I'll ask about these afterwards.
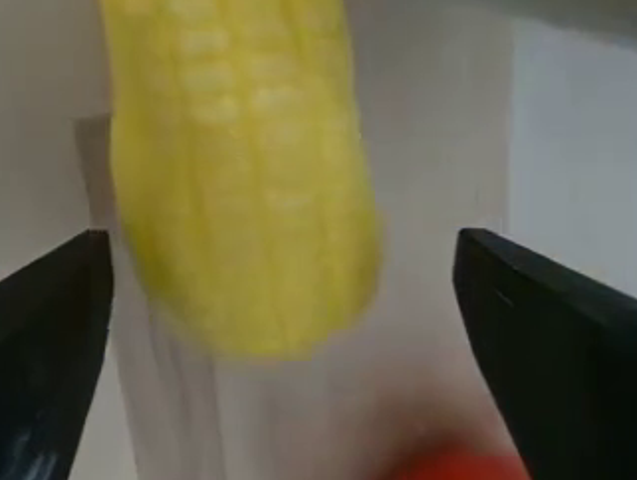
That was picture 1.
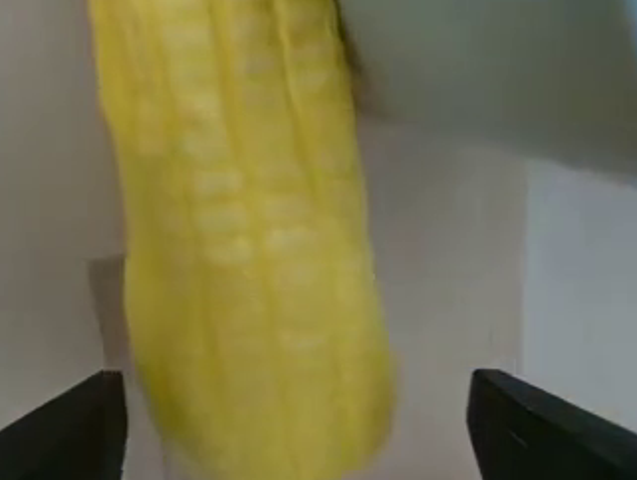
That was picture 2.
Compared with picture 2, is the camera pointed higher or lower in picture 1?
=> lower
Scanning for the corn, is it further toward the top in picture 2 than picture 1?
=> no
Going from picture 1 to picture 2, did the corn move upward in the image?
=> no
